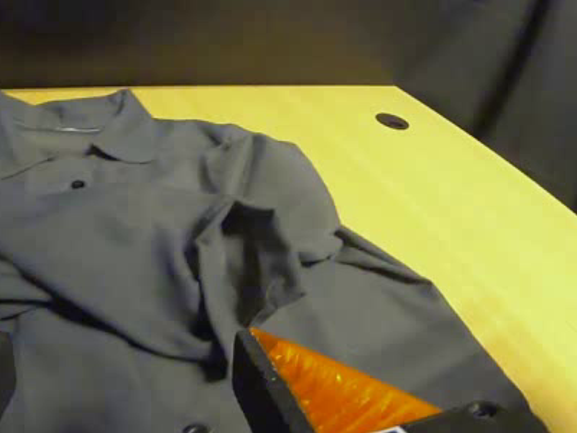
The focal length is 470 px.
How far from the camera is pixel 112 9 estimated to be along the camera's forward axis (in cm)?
43.5

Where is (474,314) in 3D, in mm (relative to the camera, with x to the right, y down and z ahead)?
(158, 94, 354)

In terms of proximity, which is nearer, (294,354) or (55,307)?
(294,354)

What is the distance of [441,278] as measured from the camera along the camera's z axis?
38.3 centimetres

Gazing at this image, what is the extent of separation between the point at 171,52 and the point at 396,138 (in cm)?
31.8

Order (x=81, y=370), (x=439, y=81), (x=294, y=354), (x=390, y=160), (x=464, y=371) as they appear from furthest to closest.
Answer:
(x=439, y=81)
(x=390, y=160)
(x=464, y=371)
(x=81, y=370)
(x=294, y=354)

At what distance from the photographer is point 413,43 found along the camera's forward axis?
0.696 m

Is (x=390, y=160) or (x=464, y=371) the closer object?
(x=464, y=371)

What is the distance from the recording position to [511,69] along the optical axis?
0.680 meters

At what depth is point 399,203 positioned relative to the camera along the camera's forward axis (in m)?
0.470

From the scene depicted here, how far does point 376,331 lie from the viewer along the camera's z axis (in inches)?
12.38

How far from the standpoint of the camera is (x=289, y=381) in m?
0.119

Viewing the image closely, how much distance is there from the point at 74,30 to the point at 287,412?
502 millimetres

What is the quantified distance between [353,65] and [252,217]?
1.595 feet

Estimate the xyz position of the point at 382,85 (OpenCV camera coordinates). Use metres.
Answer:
(0.170, -0.239, 0.751)

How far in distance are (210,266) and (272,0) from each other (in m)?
0.420

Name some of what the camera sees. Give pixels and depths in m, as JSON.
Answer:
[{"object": "garment", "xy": [85, 255], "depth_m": 0.261}, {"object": "collar", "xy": [69, 130], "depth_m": 0.435}]

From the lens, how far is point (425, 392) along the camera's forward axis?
0.271 meters
